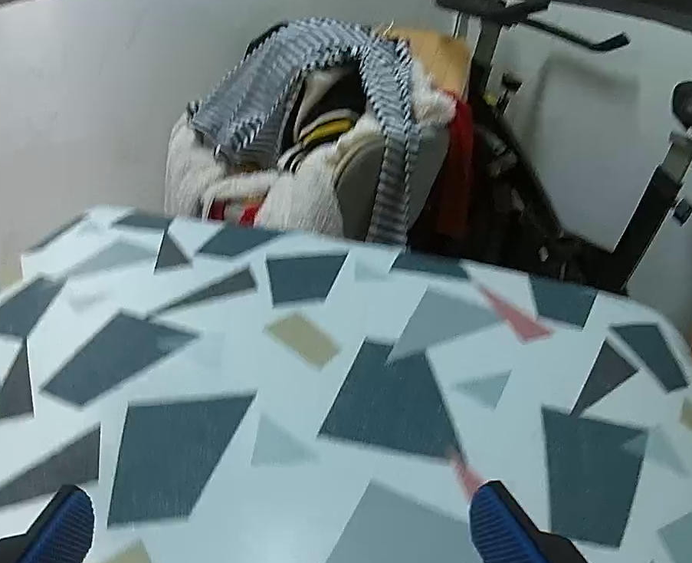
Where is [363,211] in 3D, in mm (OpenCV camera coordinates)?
(32, -124, 830)

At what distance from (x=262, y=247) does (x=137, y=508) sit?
42.3cm

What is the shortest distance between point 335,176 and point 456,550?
0.626m

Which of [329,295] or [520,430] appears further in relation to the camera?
[329,295]

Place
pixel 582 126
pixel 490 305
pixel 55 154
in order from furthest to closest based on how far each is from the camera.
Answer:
pixel 582 126 > pixel 55 154 > pixel 490 305

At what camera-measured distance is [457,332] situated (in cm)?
48.9

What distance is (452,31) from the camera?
1.476 meters

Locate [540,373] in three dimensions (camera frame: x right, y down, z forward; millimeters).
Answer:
(196, 84, 437)

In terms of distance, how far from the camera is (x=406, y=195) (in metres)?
0.862

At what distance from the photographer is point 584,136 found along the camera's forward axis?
118.9 cm

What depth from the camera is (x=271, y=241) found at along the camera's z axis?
2.179ft

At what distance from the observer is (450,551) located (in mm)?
266

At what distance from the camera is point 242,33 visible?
1141 millimetres

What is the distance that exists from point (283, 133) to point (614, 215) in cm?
89.5

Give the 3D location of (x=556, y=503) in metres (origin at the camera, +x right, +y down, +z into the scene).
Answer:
(0.164, 0.156, 0.300)

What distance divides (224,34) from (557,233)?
94.9cm

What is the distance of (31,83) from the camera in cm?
90.1

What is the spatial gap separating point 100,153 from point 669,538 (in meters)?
1.319

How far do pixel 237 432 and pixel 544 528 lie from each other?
0.245m

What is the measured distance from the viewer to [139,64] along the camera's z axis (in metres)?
1.038

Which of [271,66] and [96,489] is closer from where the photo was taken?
[96,489]

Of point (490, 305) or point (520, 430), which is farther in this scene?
point (490, 305)

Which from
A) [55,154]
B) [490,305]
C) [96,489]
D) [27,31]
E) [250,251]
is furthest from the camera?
[55,154]
